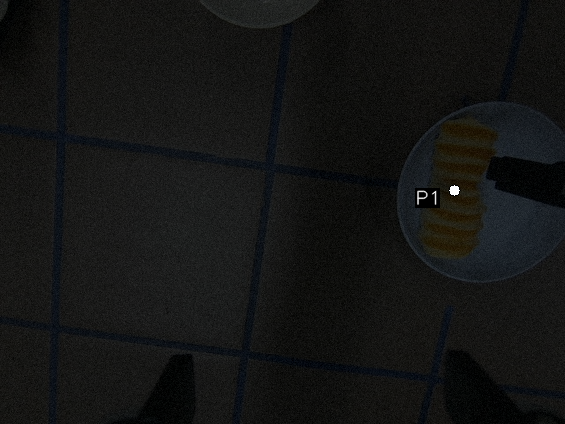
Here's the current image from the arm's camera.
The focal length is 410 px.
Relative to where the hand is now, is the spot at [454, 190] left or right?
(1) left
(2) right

2

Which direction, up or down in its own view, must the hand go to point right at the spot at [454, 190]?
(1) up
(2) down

1

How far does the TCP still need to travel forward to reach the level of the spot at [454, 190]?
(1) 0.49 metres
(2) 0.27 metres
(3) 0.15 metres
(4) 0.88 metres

2

